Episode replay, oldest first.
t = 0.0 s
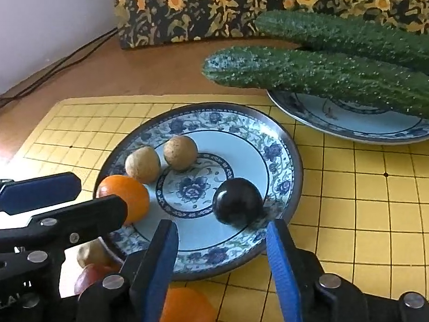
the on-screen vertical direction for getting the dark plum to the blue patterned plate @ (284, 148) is up
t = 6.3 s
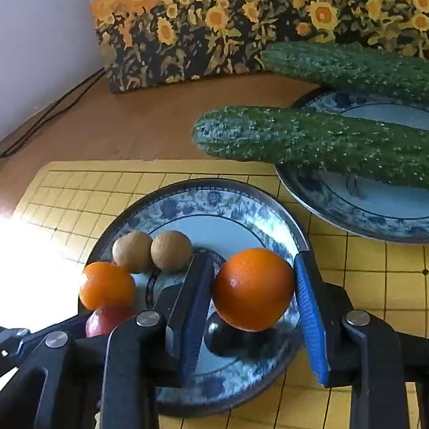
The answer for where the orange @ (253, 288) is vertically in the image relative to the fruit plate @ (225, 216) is down.
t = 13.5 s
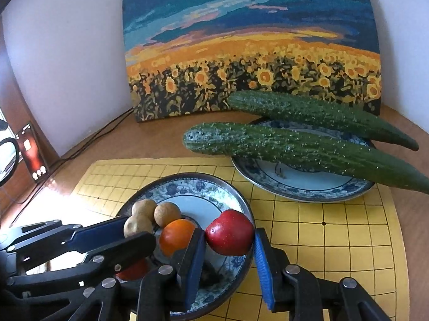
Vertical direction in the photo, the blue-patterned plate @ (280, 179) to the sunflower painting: up.
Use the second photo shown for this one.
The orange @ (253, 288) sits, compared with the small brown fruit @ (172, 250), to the right in the photo.
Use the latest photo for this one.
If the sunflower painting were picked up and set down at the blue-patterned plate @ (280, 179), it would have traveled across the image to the right.
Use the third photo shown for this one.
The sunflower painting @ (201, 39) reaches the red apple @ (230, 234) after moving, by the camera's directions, 5 cm to the right, 28 cm down and 15 cm back.
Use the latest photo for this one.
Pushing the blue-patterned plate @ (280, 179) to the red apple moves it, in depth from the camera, closer
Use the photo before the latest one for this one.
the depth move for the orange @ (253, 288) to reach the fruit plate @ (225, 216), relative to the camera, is farther
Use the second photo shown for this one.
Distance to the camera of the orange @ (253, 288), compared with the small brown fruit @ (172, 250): closer.
